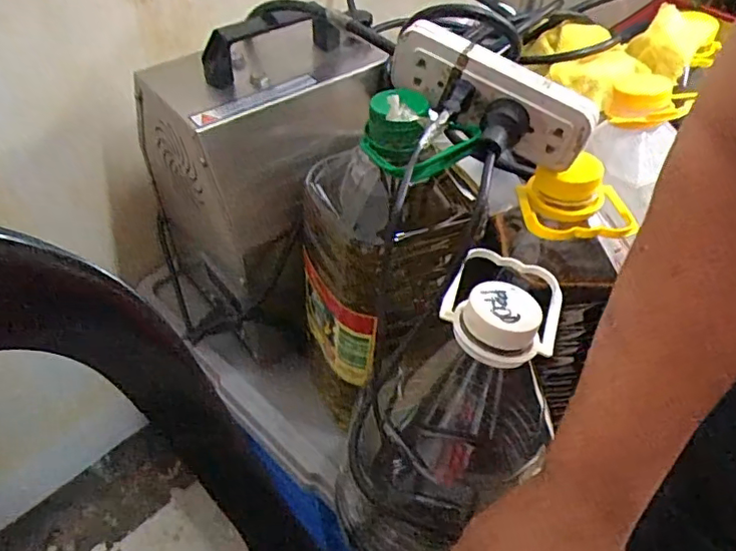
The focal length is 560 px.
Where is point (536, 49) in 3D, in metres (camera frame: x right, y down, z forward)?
(0.185, -0.247, 0.617)

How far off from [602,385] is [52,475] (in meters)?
0.825

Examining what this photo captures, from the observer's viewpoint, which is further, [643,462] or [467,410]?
[467,410]

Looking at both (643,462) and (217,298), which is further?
(217,298)

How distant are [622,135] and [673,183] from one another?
0.264 m

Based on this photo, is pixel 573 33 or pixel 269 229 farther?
pixel 573 33

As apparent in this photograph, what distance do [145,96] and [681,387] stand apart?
18.55 inches

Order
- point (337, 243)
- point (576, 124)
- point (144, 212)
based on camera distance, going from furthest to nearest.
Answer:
point (144, 212), point (337, 243), point (576, 124)

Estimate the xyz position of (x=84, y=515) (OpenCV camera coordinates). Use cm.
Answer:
(-43.1, 36.5, 85.9)

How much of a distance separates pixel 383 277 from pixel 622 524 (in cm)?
22.6

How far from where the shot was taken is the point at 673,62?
0.602m

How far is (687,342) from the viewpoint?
0.305 metres

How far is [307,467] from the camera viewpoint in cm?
56.5

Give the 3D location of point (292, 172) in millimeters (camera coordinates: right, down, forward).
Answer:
(-70, -95, 524)

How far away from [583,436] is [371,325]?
0.634 ft

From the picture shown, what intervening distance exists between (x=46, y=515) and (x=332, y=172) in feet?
2.366

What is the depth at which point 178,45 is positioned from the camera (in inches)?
23.50

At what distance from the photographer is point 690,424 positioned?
1.048 ft

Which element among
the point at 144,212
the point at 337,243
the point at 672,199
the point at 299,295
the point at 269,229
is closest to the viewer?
the point at 672,199

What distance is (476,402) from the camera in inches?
15.84

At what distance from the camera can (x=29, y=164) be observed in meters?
0.556

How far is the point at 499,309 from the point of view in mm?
375

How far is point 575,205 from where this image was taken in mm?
446
